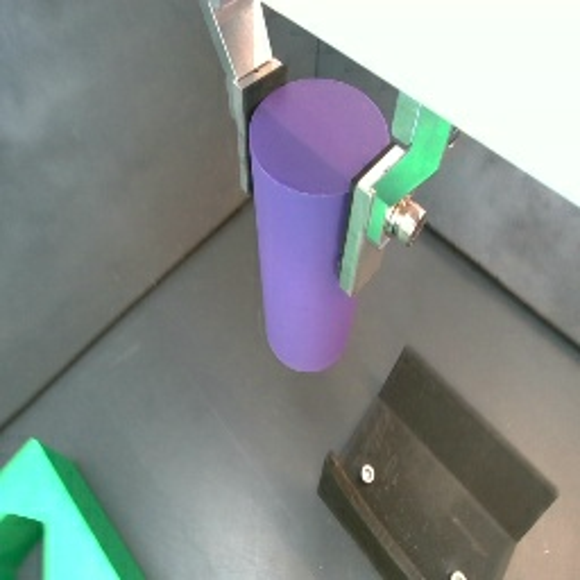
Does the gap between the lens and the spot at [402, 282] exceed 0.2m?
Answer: yep
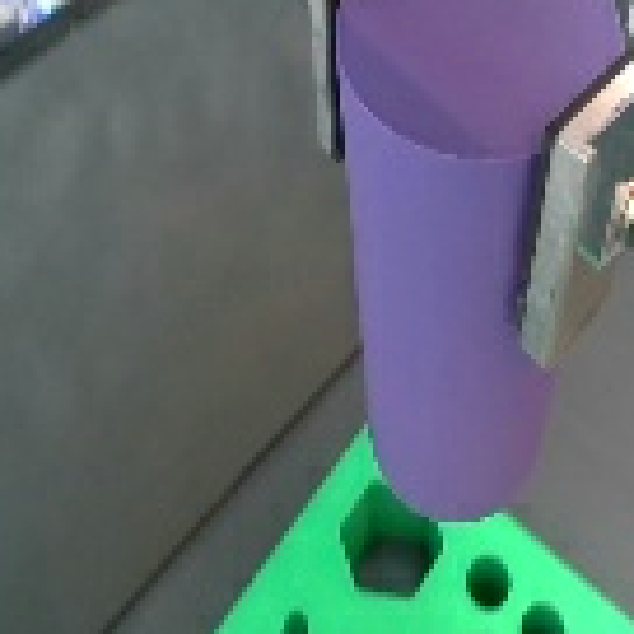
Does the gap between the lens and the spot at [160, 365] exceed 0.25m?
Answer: yep
